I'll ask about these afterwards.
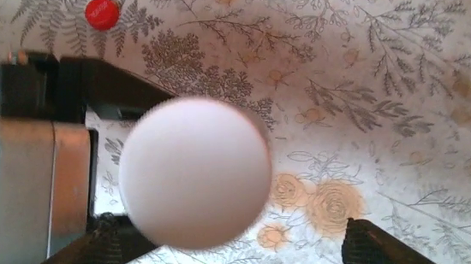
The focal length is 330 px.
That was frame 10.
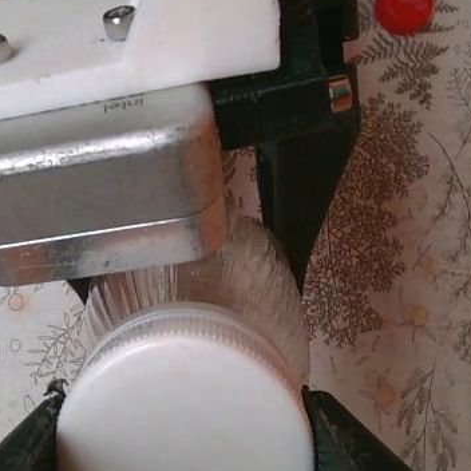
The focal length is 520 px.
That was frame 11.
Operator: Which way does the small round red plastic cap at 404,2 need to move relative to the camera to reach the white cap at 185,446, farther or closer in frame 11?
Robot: closer
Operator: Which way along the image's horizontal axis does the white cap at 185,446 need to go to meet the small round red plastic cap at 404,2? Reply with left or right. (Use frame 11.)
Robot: right
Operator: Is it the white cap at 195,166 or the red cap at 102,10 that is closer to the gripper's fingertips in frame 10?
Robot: the white cap
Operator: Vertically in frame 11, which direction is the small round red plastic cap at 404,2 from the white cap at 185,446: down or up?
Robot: up
